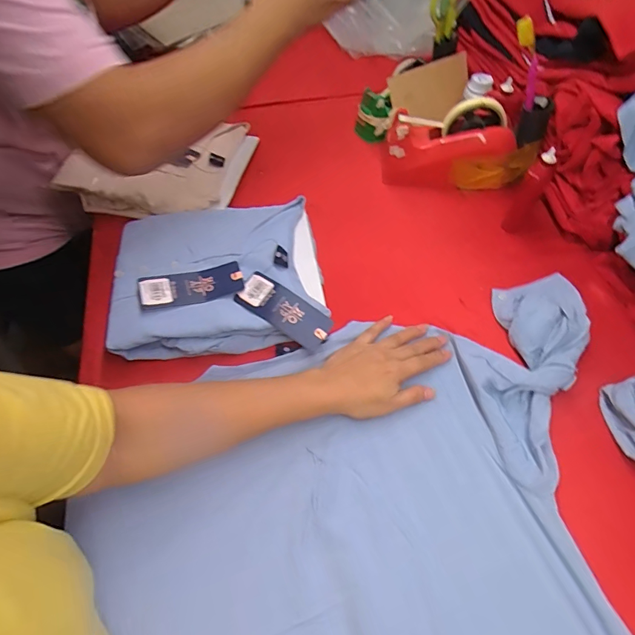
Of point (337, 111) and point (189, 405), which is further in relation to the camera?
point (337, 111)

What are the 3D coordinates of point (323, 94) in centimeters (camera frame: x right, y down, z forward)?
(1.2, -44.8, 83.5)

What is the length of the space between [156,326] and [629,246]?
531 millimetres

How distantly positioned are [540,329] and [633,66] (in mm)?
337

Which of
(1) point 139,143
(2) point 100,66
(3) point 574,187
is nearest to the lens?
(2) point 100,66

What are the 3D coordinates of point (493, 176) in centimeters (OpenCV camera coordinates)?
(27.0, -21.7, 63.6)

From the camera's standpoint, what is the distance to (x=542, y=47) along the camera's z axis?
0.681 m

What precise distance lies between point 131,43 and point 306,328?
0.748 m

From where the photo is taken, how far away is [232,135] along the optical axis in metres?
0.713

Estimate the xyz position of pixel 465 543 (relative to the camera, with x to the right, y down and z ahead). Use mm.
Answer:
(138, 210, 386)

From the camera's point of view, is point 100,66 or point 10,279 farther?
point 10,279

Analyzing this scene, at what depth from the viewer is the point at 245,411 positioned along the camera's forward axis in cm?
39.6

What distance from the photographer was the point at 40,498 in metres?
0.291

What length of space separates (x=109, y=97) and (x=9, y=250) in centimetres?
37.9

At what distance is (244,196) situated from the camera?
2.025 ft

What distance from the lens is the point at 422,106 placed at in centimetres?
70.8

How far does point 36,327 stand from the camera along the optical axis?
2.559 ft

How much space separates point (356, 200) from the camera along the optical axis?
68.2 cm

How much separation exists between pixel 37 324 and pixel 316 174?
58.2 centimetres

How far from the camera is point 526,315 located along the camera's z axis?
1.632 feet

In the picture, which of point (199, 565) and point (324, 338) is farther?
point (324, 338)

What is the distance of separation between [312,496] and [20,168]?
0.612 m

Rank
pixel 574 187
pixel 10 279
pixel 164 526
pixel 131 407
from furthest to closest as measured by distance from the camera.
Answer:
1. pixel 10 279
2. pixel 574 187
3. pixel 164 526
4. pixel 131 407
